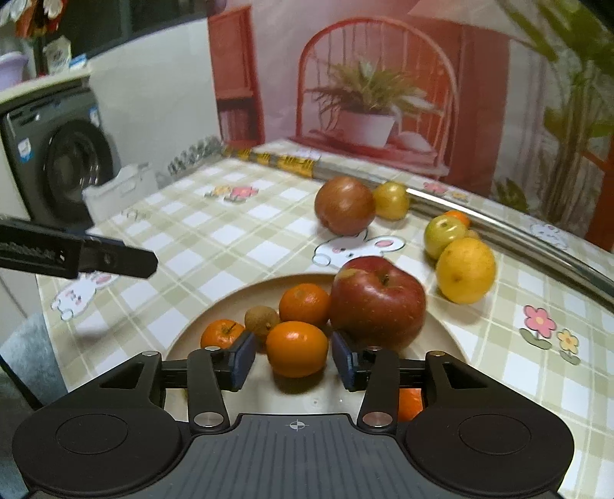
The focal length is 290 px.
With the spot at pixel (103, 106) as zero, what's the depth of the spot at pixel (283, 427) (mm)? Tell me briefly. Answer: Roughly -1002 mm.
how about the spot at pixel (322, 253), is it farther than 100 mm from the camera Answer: yes
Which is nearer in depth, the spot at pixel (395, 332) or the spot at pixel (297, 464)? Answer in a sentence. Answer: The closer one is the spot at pixel (297, 464).
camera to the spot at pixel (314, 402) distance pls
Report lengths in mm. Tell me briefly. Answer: 167 mm from the camera.
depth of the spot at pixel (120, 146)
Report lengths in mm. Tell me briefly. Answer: Around 1223 mm.
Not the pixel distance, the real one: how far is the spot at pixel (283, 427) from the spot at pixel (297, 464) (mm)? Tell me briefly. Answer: roughly 12 mm
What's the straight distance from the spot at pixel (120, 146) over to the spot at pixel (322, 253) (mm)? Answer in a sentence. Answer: My estimate is 1480 mm.
